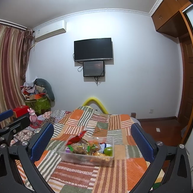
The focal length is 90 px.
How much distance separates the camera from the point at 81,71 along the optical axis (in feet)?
5.697

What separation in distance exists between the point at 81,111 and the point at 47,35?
6.337 ft

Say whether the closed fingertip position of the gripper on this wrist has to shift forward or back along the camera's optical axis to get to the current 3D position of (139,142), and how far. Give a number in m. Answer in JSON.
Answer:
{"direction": "back", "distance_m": 0.048}

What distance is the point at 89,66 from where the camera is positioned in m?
1.624

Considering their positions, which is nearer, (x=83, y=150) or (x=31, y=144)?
(x=31, y=144)

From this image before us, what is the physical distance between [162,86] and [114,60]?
1.154m

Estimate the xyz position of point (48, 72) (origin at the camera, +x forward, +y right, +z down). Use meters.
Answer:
(1.819, -1.073, -0.544)

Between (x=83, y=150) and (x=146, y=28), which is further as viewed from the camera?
(x=146, y=28)

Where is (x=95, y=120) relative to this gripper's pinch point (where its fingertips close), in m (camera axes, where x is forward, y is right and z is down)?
(0.780, -0.004, 0.201)

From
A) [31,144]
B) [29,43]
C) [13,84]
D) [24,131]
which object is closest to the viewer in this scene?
[31,144]

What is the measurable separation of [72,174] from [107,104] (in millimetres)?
1585

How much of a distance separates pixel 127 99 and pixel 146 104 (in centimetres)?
45.6

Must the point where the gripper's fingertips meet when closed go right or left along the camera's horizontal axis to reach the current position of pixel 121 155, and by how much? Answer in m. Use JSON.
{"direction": "right", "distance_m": 0.137}

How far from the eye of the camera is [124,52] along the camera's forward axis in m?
1.547

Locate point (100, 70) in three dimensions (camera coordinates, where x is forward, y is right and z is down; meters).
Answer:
(1.614, 0.068, -0.478)

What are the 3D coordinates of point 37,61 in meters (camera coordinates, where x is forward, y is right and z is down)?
(1.797, -1.447, -0.876)

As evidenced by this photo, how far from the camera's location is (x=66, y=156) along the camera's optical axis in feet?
1.136

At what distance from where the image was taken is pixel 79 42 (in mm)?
1540

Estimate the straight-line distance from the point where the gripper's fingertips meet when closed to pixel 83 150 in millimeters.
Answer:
308

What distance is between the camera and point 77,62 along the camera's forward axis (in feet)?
5.601

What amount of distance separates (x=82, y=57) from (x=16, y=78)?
1.489 metres

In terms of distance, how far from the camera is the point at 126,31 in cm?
143.4

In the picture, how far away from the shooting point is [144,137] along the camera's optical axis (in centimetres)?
7.5

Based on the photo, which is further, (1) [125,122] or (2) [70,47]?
(2) [70,47]

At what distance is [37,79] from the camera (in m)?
1.724

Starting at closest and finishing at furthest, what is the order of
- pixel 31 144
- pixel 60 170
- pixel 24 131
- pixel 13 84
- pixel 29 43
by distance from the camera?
1. pixel 31 144
2. pixel 60 170
3. pixel 24 131
4. pixel 13 84
5. pixel 29 43

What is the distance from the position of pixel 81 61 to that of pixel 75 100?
800 millimetres
